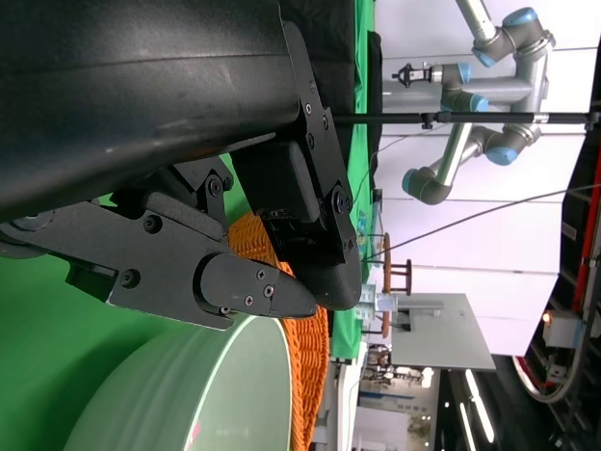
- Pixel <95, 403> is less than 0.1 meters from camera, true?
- no
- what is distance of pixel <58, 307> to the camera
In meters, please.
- ~0.203 meters
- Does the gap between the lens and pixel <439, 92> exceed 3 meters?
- no
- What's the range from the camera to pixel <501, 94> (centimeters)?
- ~159.6 centimeters
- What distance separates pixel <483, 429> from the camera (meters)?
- ~5.732 meters
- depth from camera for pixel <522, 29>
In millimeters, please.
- ~1468 millimeters
